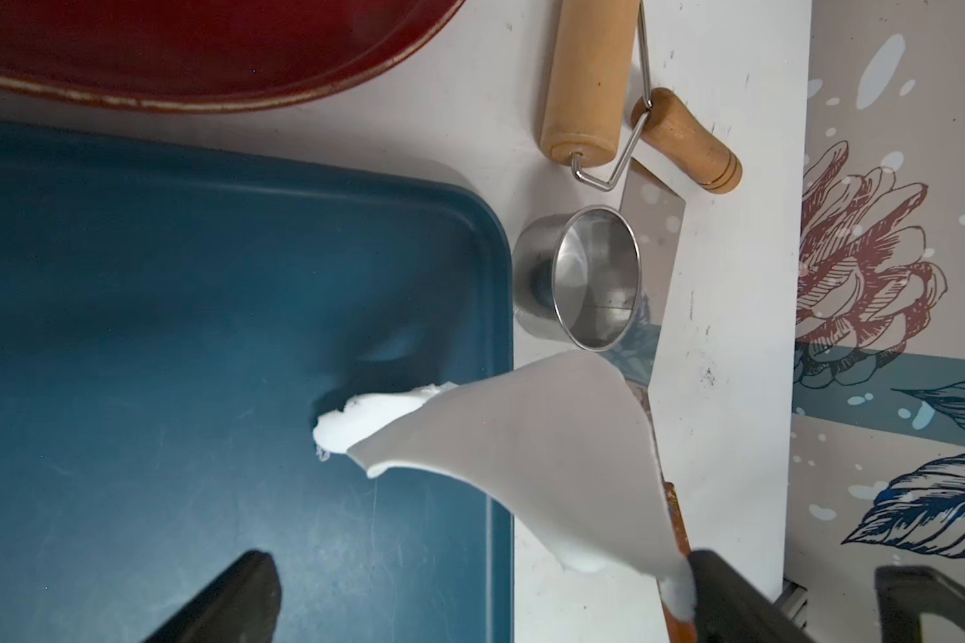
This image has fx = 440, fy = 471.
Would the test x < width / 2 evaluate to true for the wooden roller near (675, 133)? No
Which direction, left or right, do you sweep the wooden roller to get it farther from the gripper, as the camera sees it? Right
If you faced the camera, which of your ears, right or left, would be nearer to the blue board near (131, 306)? Right
